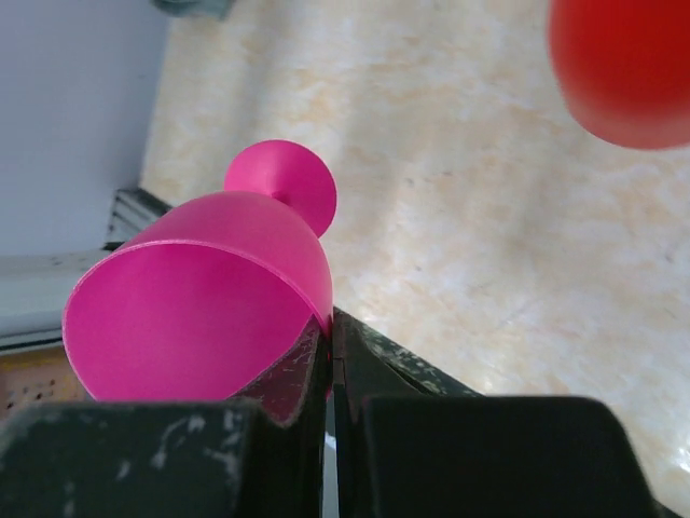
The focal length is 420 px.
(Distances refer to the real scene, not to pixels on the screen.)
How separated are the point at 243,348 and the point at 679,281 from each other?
326 mm

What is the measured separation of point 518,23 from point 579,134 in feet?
0.384

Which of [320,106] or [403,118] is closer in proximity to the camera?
[403,118]

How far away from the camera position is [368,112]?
1.537 feet

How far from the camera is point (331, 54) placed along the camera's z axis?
494mm

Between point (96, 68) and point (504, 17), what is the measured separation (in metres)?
0.635

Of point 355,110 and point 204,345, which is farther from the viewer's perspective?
point 355,110

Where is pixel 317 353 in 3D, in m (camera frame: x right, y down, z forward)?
(-0.007, 0.023, 0.106)

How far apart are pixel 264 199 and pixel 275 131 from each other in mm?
414

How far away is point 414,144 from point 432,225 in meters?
0.087

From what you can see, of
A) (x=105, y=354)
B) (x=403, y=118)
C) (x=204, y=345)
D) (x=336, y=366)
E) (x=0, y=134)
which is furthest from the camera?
(x=0, y=134)

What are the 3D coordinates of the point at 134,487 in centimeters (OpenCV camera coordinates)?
(-1.5, 1.6, 3.0)

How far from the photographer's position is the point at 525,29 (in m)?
0.370

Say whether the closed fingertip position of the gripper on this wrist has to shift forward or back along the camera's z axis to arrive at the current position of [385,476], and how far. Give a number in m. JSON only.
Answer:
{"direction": "back", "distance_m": 0.117}

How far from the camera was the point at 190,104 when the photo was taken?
0.656 meters

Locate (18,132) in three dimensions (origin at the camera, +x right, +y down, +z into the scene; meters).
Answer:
(-0.502, -0.200, 0.642)

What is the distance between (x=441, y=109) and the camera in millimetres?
419

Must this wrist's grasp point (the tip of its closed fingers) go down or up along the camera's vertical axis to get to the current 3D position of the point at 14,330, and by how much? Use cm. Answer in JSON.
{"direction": "down", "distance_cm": 10.6}

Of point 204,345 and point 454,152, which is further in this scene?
point 454,152

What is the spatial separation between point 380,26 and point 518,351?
0.365 m

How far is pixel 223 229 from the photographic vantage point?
13.2 centimetres

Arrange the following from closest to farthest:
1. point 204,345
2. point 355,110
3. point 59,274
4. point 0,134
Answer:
point 204,345
point 355,110
point 0,134
point 59,274

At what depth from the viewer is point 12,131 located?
2.083 feet

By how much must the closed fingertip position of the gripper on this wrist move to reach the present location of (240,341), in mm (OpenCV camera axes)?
(-40, 13, 29)

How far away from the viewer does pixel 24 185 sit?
677 millimetres

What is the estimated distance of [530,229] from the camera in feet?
1.229

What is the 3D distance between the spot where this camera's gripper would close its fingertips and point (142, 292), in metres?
0.079
